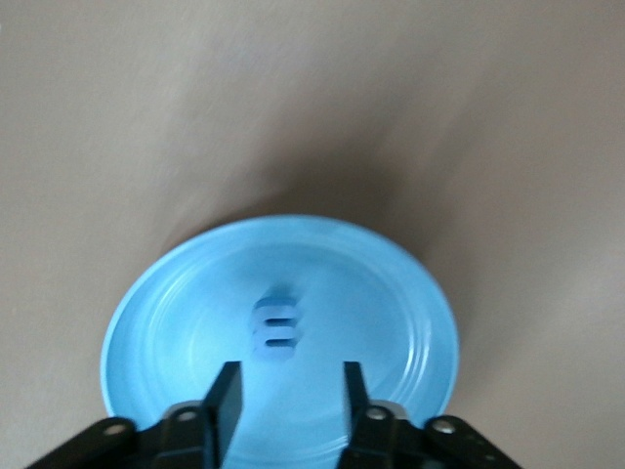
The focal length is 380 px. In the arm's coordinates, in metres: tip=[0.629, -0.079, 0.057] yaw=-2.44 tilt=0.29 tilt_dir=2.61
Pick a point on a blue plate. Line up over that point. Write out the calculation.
Blue plate: pixel (291, 295)
Going straight down, the gripper lands at: (287, 316)
Error right in the picture ≈ 0.003 m
Error up in the picture ≈ 0.012 m
Picture right, in the arm's axes = (cos(yaw), sin(yaw)) = (cos(-2.44), sin(-2.44)) = (-0.764, -0.645)
Picture up, in the arm's axes = (-sin(yaw), cos(yaw)) = (0.645, -0.764)
Move = error right * picture right + error up * picture up = 0.003 * (-0.764, -0.645) + 0.012 * (0.645, -0.764) = (0.005, -0.011) m
New position = tip + move = (0.629, -0.079) + (0.005, -0.011) = (0.634, -0.090) m
Distance to move = sqrt(0.005^2 + (-0.011)^2) = 0.012 m
Lined up already (within 0.02 m)? 0.012 < 0.02, so yes
